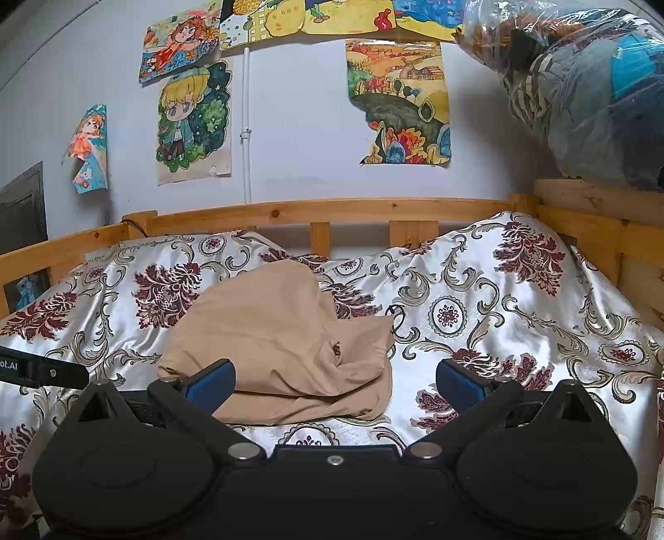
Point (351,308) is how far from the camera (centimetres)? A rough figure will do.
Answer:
Close to 51 cm.
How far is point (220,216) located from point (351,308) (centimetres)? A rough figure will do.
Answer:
It's about 45 cm.
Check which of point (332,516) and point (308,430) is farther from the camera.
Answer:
I'd go with point (308,430).
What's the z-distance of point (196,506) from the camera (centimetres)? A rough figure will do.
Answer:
Depth: 4 cm.
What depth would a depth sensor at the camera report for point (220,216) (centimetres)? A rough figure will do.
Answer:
I'd say 74 cm.
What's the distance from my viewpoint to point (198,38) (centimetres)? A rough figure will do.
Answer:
It's 64 cm away.
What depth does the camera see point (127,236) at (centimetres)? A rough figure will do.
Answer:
I'd say 74 cm.
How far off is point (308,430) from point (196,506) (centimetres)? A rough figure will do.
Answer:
roughly 27 cm
